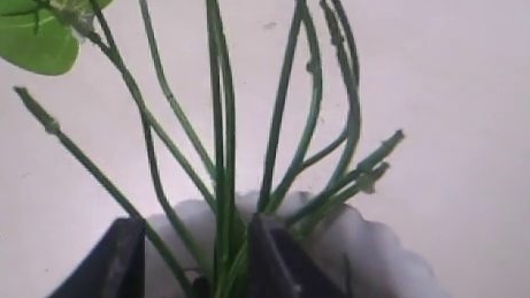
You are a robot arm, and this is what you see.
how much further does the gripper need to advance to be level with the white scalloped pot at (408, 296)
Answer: roughly 2.4 centimetres
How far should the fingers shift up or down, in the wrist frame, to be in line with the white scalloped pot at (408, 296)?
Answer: 2.9 centimetres down
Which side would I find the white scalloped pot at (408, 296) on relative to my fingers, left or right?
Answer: right
